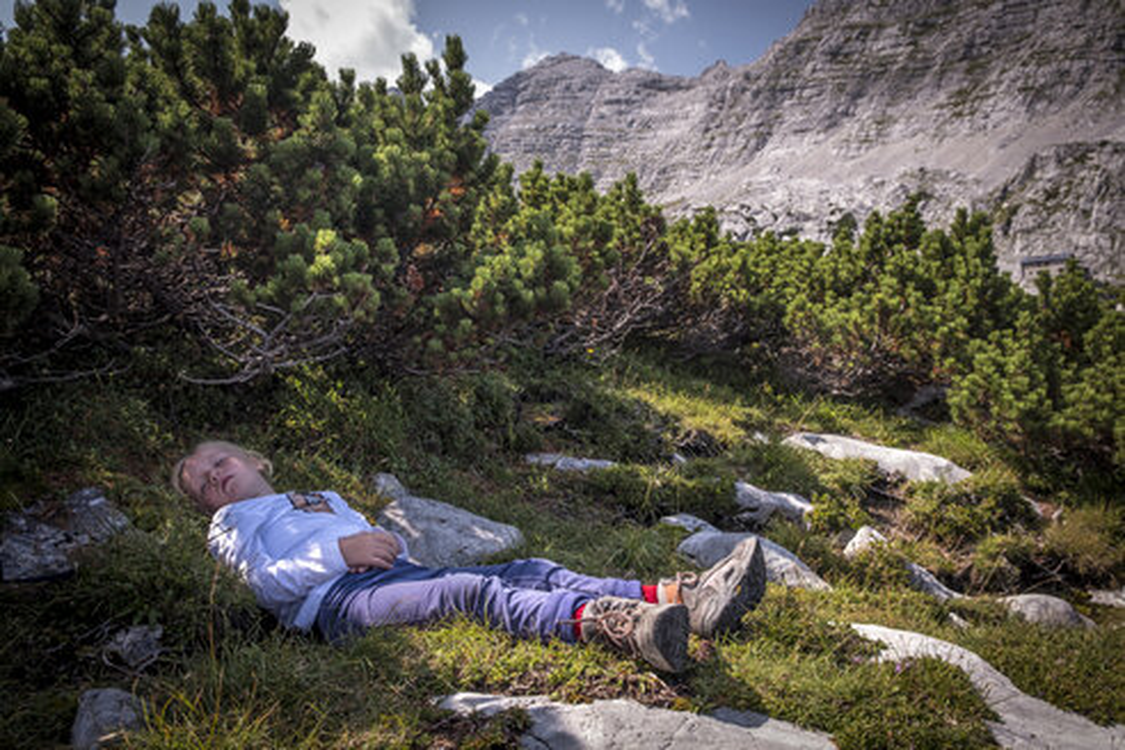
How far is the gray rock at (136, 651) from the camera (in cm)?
235.1
